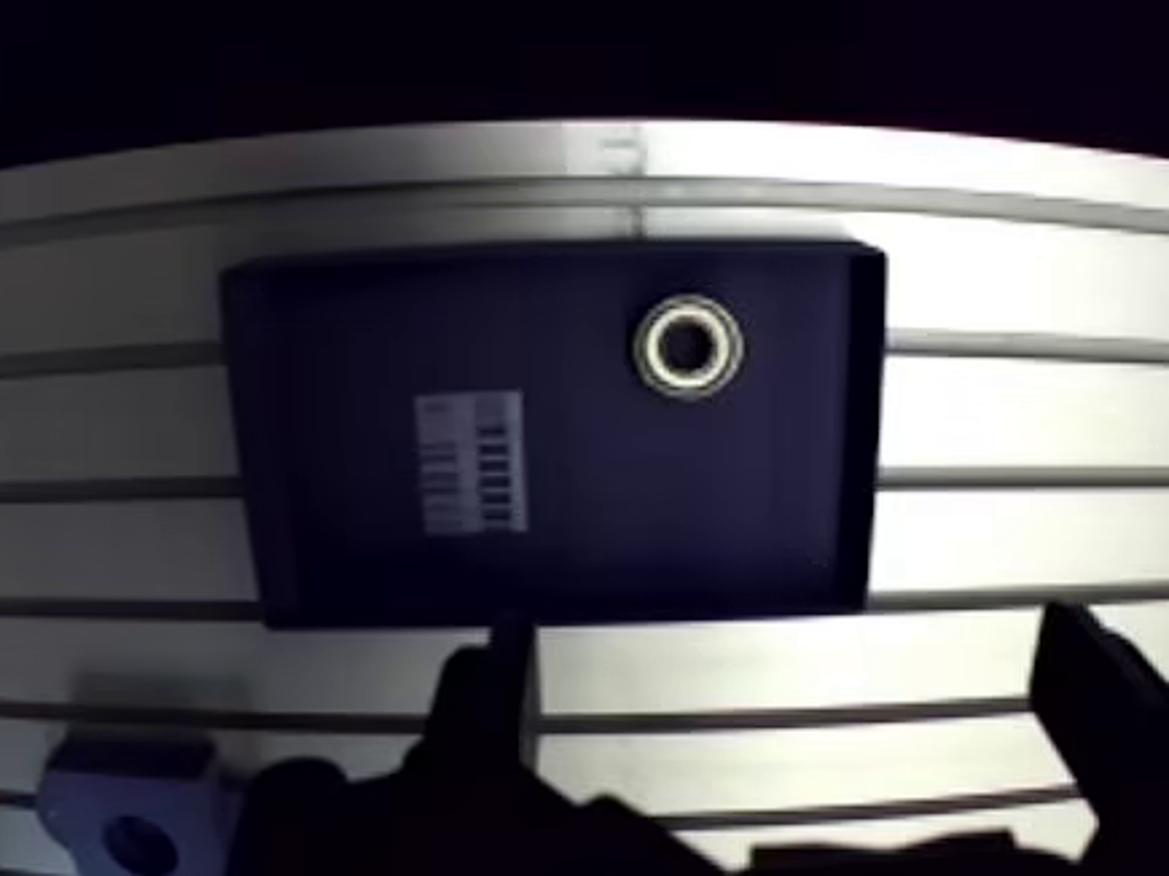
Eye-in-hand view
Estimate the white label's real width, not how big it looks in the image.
3.6 centimetres
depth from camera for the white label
35.1 centimetres
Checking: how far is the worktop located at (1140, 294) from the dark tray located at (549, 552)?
23.9 centimetres
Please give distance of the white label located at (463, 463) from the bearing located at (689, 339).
8.7 centimetres
